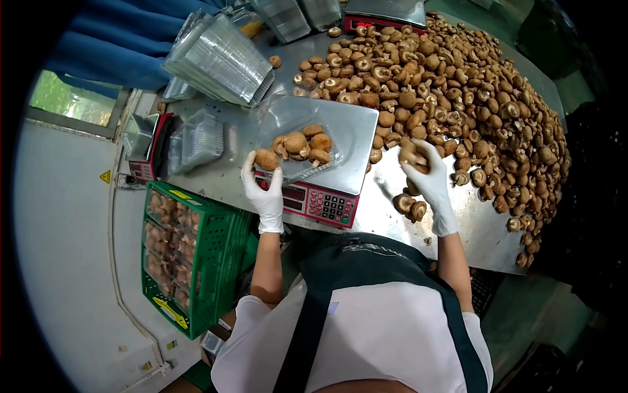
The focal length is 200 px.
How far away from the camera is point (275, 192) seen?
1.162ft

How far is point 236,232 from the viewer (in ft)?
2.521

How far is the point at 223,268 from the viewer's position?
73.8 cm

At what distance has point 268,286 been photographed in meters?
0.380

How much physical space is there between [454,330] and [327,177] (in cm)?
39.4

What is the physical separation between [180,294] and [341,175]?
2.739 ft

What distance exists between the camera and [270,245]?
38.0 centimetres

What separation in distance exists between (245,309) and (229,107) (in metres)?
0.677

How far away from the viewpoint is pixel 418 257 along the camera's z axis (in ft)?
1.434

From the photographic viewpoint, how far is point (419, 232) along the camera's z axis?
0.522 metres

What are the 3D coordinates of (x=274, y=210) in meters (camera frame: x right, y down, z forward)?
(-0.085, 0.016, 0.364)

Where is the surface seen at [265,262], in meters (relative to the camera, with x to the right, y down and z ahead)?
(-0.111, 0.123, 0.383)

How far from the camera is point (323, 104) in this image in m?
0.475

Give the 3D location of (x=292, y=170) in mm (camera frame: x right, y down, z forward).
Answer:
(-67, -72, 468)

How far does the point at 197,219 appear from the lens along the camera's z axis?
62.8cm

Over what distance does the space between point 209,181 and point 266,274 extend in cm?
44.0

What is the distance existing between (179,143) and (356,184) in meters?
0.695

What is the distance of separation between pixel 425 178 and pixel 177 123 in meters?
0.958
